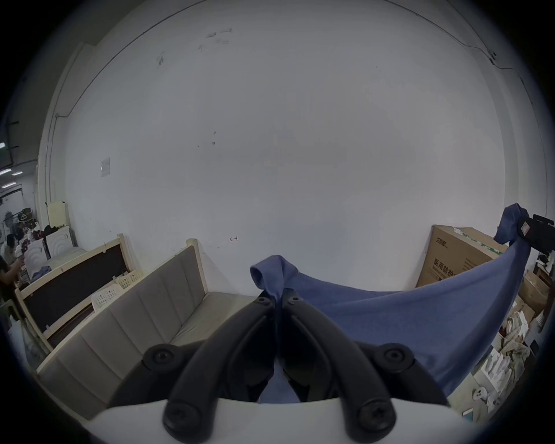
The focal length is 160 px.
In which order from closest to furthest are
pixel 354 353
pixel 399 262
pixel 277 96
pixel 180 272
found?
pixel 354 353 < pixel 277 96 < pixel 180 272 < pixel 399 262

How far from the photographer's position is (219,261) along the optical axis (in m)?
0.968

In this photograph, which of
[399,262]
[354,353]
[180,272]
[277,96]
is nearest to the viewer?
[354,353]

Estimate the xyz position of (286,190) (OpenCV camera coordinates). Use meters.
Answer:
(0.046, -0.162, 0.813)

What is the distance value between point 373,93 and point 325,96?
0.291m

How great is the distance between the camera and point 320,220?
831mm

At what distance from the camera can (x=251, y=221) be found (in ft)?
2.876

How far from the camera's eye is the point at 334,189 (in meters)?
0.782

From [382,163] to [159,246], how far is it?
1538 millimetres

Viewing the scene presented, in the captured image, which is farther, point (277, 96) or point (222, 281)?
point (222, 281)

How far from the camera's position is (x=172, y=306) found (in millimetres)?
644

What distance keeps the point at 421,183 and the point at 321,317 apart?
1058 mm

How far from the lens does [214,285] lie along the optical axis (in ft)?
3.360

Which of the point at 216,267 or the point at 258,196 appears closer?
the point at 258,196

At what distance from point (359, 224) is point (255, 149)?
67.1 cm

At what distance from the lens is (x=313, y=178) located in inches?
30.77

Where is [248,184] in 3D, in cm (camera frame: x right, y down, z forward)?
(-15.3, -19.6, 82.8)

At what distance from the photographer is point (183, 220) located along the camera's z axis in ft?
3.047

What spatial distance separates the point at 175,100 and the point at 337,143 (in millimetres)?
1037

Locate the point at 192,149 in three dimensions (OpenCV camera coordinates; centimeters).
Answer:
(-49.5, -42.1, 81.0)

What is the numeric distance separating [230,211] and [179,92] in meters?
0.882

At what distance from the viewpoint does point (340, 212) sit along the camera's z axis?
0.807 m

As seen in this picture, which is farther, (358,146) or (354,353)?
(358,146)
